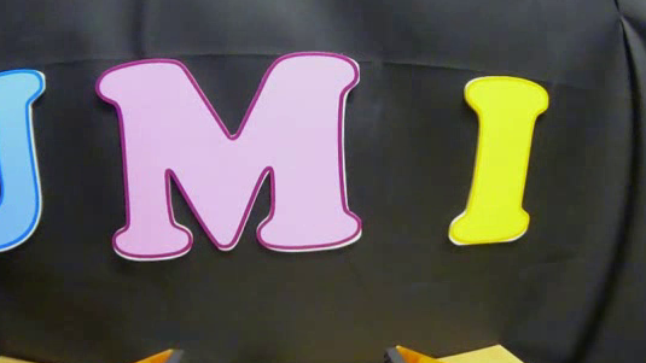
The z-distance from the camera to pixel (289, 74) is 45.6 cm.
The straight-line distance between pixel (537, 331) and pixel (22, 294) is 97.2 cm.
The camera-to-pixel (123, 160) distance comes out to 44.1 cm.
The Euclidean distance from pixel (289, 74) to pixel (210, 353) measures 51.0 cm.
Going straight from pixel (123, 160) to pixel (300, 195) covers 23.3 cm.
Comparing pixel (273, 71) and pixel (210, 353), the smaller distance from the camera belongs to pixel (273, 71).
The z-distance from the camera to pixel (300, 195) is 49.6 cm.
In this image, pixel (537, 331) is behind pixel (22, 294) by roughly 18.3 cm.
